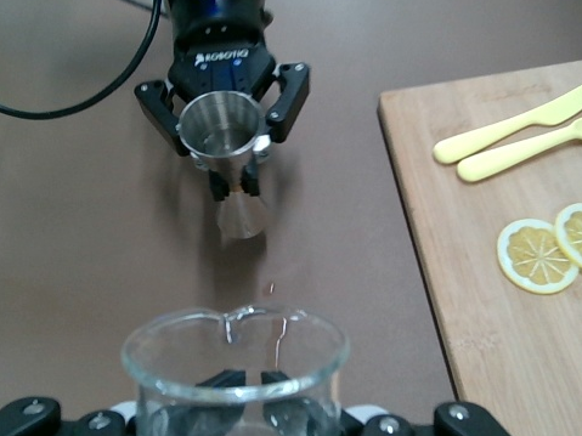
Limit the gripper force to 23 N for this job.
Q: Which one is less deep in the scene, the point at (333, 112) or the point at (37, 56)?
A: the point at (333, 112)
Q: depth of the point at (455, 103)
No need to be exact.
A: 42 cm
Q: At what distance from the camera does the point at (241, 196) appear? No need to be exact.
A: 31 cm
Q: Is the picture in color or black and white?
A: In color
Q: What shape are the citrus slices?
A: They are round, flat discs.
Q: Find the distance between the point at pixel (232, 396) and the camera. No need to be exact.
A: 10 cm
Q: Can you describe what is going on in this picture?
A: A black robot gripper holds a metal jigger above a brownish-grey surface, while a clear glass container sits in the foreground between the jaws of another gripper. On the right, a wooden board holds two pale yellow utensils and slices of lemon.
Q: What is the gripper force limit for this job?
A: 23 N
